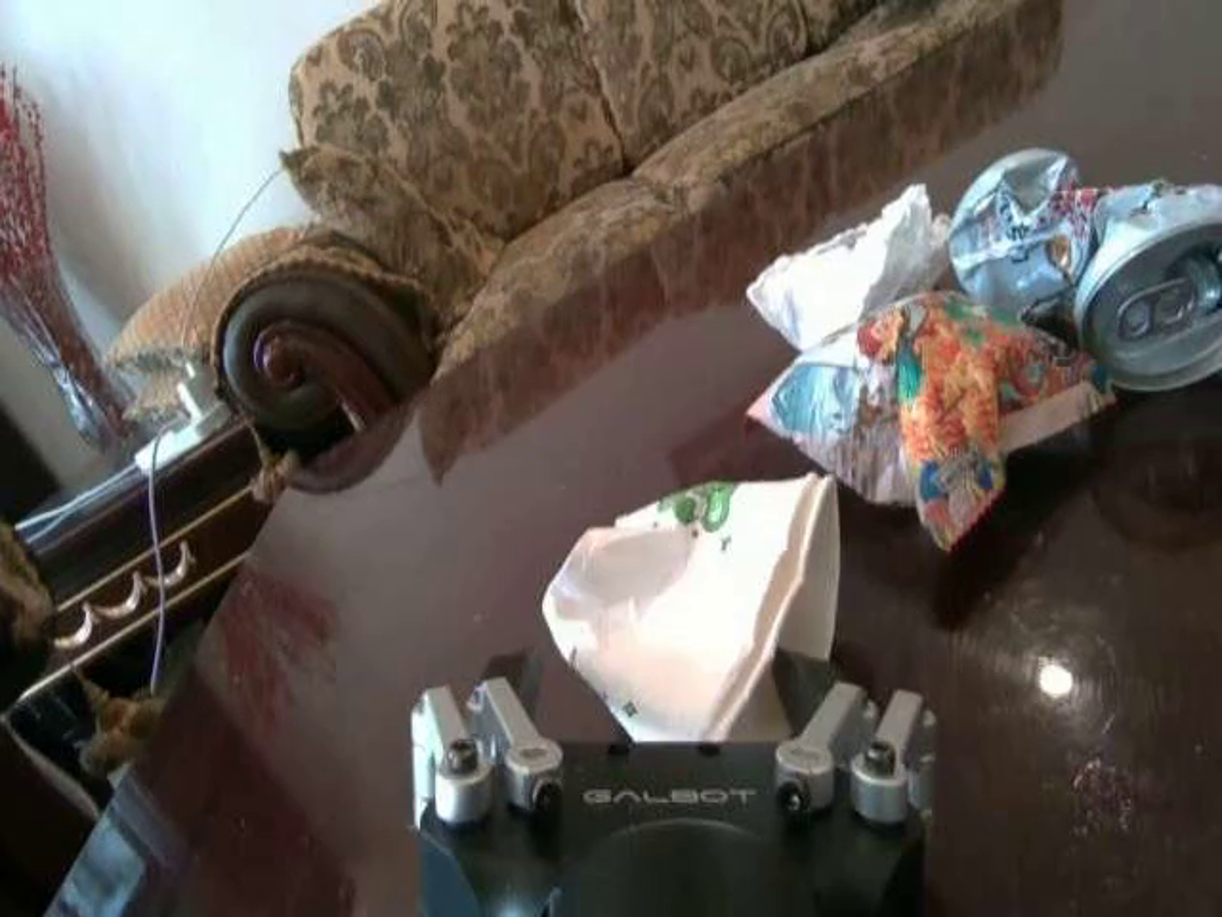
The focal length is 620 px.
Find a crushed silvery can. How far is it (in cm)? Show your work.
Position in the image: (1020, 228)
Edges: (953, 224), (1091, 242)
Size in pixels = √((1091 − 953)² + (242 − 224)²) = 139 px
Physical size ≈ 6.3 cm
Depth = focal length × physical size / size in pixels = 620 × 6.3 / 139 = 28.1 cm
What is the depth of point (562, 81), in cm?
152.9
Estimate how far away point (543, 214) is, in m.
1.550
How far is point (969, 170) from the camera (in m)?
0.448
